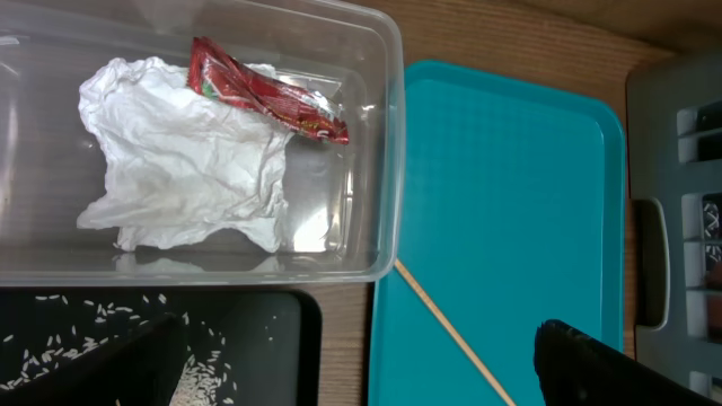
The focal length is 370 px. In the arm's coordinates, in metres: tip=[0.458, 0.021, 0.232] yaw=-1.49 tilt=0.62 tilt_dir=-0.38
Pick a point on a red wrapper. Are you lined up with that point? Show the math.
Red wrapper: pixel (221, 79)
Spot straight below the gripper: (284, 272)
Gap right in the picture ≈ -0.050 m
Gap up in the picture ≈ 0.146 m
Picture right, in the arm's axes = (cos(yaw), sin(yaw)) = (cos(-1.49), sin(-1.49)) = (0.081, -0.997)
Picture up, in the arm's axes = (-sin(yaw), cos(yaw)) = (0.997, 0.081)
Move = gap right × picture right + gap up × picture up = -0.050 × (0.081, -0.997) + 0.146 × (0.997, 0.081) = (0.142, 0.062) m
Goal = tip + move = (0.458, 0.021) + (0.142, 0.062) = (0.600, 0.083) m
Length of the move = √(0.142² + 0.062²) = 0.155 m
Lined up (within 0.02 m)? 0.155 ≥ 0.02, so no
